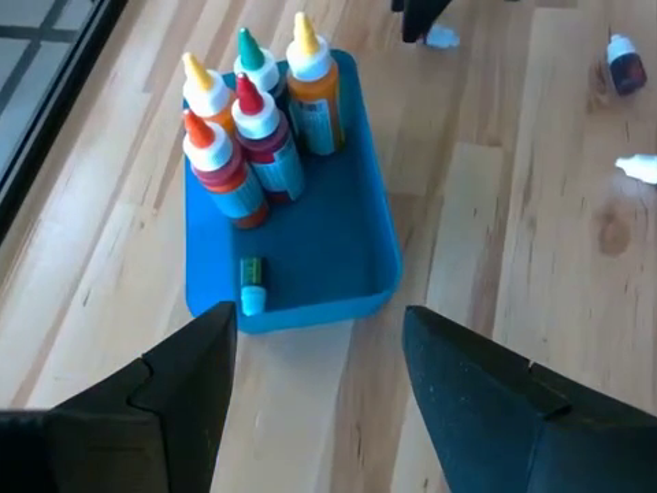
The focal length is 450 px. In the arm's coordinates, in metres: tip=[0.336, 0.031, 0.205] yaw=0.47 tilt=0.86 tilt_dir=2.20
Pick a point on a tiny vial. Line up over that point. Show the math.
Tiny vial: at (623, 59)
Spot straight below the gripper: (364, 426)
Offset right in the picture: about 0.209 m
Offset up in the picture: about 0.238 m
Picture right, in the arm's axes = (cos(yaw), sin(yaw)) = (cos(0.47), sin(0.47)) = (0.892, 0.453)
Picture up, in the arm's axes = (-sin(yaw), cos(yaw)) = (-0.453, 0.892)
Move = offset right * picture right + offset up * picture up = 0.209 * (0.892, 0.453) + 0.238 * (-0.453, 0.892) = (0.079, 0.307) m
Target = tip + move = (0.336, 0.031) + (0.079, 0.307) = (0.415, 0.338) m
Distance to move = sqrt(0.079^2 + 0.307^2) = 0.317 m
Lined up already (within 0.02 m)? 0.317 >= 0.02, so no
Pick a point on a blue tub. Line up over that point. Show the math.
Blue tub: at (326, 240)
Spot straight below the gripper: (364, 426)
Offset right in the picture: about -0.017 m
Offset up in the picture: about 0.128 m
Picture right, in the arm's axes = (cos(yaw), sin(yaw)) = (cos(0.47), sin(0.47)) = (0.892, 0.453)
Picture up, in the arm's axes = (-sin(yaw), cos(yaw)) = (-0.453, 0.892)
Move = offset right * picture right + offset up * picture up = -0.017 * (0.892, 0.453) + 0.128 * (-0.453, 0.892) = (-0.073, 0.106) m
Target = tip + move = (0.336, 0.031) + (-0.073, 0.106) = (0.263, 0.137) m
Distance to move = sqrt((-0.073)^2 + 0.106^2) = 0.129 m
Lined up already (within 0.02 m)? 0.129 >= 0.02, so no
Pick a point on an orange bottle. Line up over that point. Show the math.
Orange bottle: at (210, 96)
Spot straight below the gripper: (364, 426)
Offset right in the picture: about -0.075 m
Offset up in the picture: about 0.182 m
Picture right, in the arm's axes = (cos(yaw), sin(yaw)) = (cos(0.47), sin(0.47)) = (0.892, 0.453)
Picture up, in the arm's axes = (-sin(yaw), cos(yaw)) = (-0.453, 0.892)
Move = offset right * picture right + offset up * picture up = -0.075 * (0.892, 0.453) + 0.182 * (-0.453, 0.892) = (-0.149, 0.128) m
Target = tip + move = (0.336, 0.031) + (-0.149, 0.128) = (0.187, 0.159) m
Distance to move = sqrt((-0.149)^2 + 0.128^2) = 0.196 m
Lined up already (within 0.02 m)? 0.196 >= 0.02, so no
